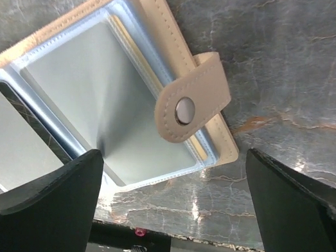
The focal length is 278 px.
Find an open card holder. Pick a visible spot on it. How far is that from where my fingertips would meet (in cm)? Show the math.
Where the fingertips would meet: pixel (174, 154), depth ~ 14.9 cm
Open card holder: pixel (99, 83), depth ~ 13.0 cm
Ahead = object depth - fingertip depth = 13.0 - 14.9 = -1.9 cm
Right of the fingertips ~ -3.5 cm
Down from the fingertips ~ -3.6 cm
Total distance = sqrt(ahead**2 + right**2 + down**2) = sqrt((-1.9)**2 + (-3.5)**2 + (-3.6)**2) = 5.4 cm
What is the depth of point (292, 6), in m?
0.11
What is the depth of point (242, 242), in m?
0.20
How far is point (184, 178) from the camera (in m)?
0.17
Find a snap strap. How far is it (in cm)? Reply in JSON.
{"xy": [189, 99], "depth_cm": 10.7}
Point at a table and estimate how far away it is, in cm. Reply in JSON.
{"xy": [324, 63], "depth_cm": 12.1}
